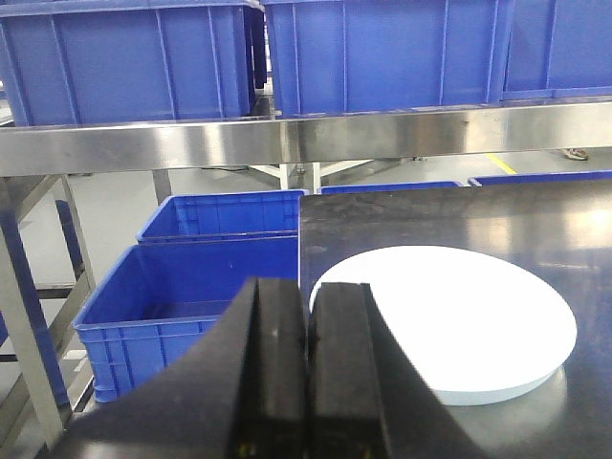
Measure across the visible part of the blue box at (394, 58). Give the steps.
True size: about 32.0 cm
Endpoints: (272, 58), (506, 58)
Size in the image = 506 - 272 = 234 px
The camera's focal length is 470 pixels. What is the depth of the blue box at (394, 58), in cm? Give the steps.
Distance from the camera = focal length * true size / size in the image = 470 * 32.0 / 234 = 64.3 cm
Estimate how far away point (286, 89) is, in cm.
66.7
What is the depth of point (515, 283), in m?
0.385
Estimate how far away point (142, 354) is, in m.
0.861
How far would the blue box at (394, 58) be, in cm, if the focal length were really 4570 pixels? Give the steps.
Distance from the camera = focal length * true size / size in the image = 4570 * 32.0 / 234 = 625.0 cm
